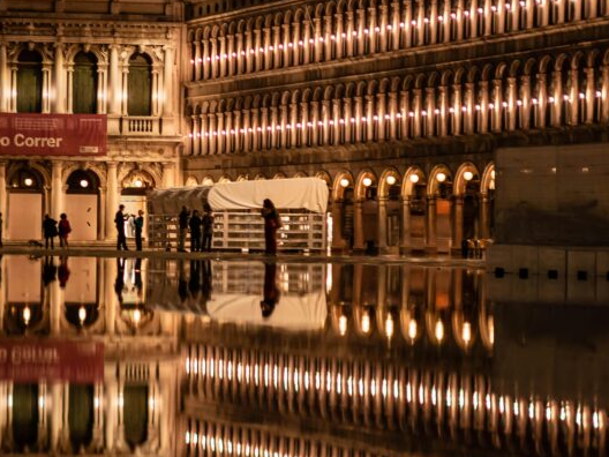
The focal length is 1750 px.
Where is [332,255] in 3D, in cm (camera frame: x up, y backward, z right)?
(-101, -6578, 105)

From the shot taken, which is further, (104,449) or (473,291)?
(473,291)

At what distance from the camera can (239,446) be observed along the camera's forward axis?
346 inches

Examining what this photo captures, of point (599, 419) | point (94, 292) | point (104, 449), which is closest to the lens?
point (104, 449)

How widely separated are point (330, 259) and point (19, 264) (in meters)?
12.7

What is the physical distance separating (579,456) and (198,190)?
186 feet

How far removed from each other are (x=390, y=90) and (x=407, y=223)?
6.27m

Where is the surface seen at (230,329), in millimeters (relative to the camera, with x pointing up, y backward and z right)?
(-1004, -17431, -739)

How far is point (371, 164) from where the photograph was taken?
75.8 meters

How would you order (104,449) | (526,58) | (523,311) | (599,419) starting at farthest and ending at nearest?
(526,58) > (523,311) > (599,419) > (104,449)

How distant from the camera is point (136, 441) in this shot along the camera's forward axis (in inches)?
345

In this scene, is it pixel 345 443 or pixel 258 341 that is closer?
pixel 345 443

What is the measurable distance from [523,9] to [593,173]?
3674 centimetres

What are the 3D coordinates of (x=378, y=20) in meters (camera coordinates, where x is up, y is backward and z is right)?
(9.03, -76.26, 3.22)

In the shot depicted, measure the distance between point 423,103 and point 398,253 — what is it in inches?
250

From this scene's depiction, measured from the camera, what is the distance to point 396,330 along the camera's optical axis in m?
17.5

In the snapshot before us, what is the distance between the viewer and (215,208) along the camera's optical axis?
63.5 m

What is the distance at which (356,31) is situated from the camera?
77.7 meters

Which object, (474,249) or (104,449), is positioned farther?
(474,249)

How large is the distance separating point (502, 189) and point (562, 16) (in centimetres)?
3304

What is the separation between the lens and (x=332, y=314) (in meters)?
20.6

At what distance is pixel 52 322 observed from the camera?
17868 mm

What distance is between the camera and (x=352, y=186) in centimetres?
7732
